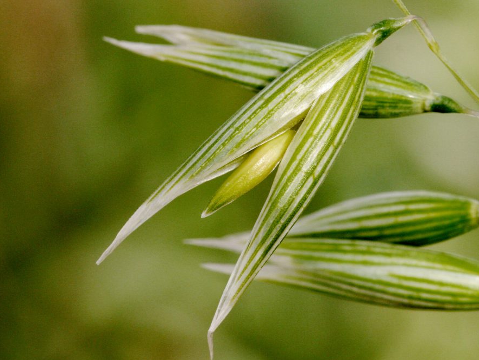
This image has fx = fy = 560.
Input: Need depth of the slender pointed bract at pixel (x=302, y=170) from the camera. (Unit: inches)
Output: 1.3
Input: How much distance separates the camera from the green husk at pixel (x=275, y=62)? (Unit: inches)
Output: 1.6
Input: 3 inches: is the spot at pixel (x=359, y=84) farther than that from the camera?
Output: No
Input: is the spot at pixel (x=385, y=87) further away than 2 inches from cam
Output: No
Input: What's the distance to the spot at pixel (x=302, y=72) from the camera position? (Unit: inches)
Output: 1.4
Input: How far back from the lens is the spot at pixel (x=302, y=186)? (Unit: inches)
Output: 1.3
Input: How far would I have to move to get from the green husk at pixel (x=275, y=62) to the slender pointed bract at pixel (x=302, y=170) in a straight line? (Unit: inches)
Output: 0.4
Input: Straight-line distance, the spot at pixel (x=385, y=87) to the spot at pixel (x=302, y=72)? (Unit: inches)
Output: 0.3
